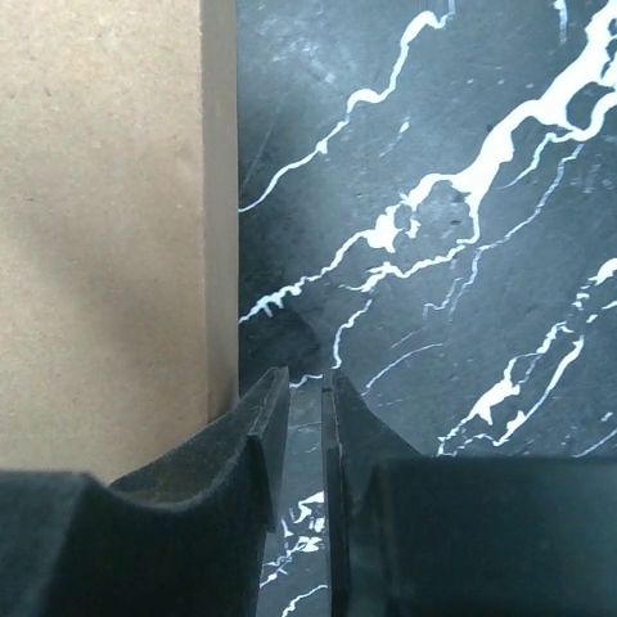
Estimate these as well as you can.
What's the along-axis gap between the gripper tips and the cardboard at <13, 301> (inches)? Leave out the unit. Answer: 0.7
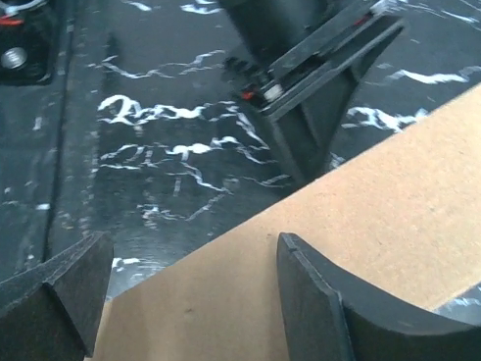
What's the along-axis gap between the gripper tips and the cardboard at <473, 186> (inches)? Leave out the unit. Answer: 0.4
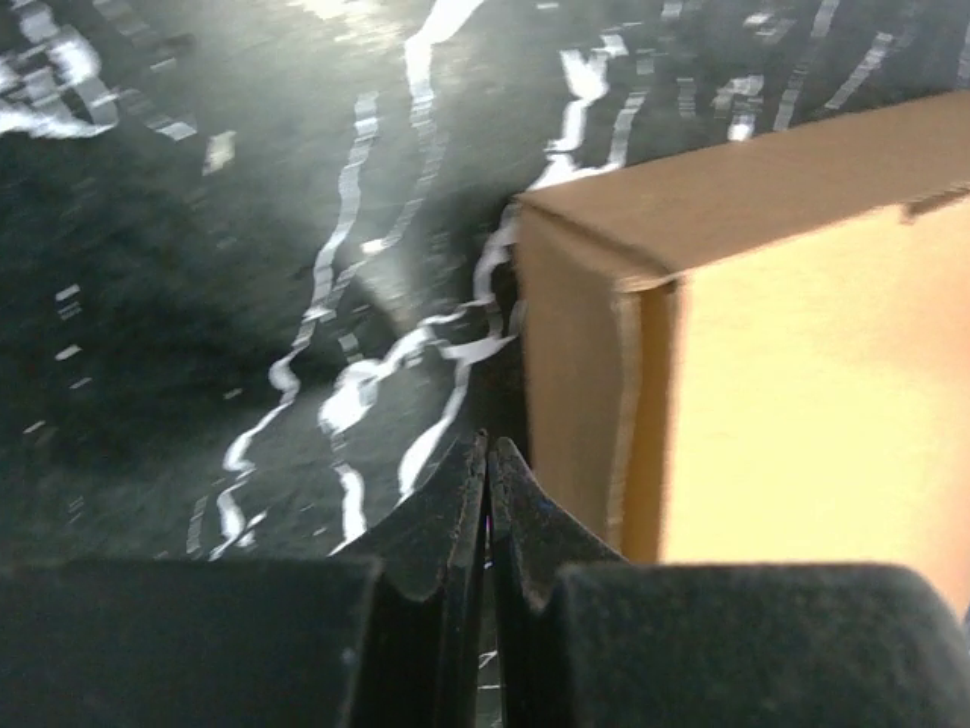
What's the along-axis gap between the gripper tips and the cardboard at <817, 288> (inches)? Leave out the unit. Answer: 0.7
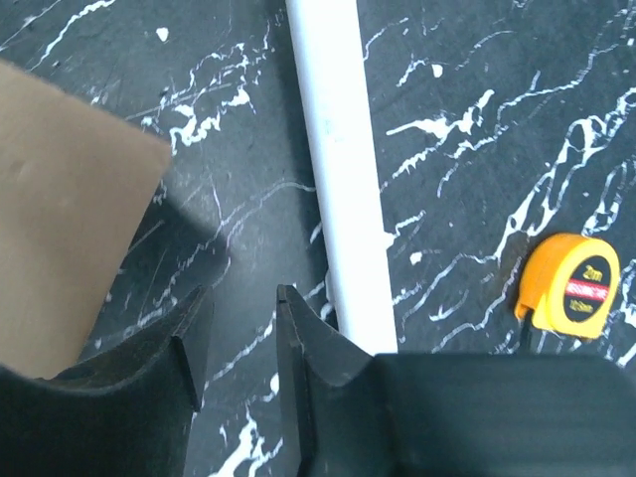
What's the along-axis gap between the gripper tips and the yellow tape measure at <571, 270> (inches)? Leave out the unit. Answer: 2.1
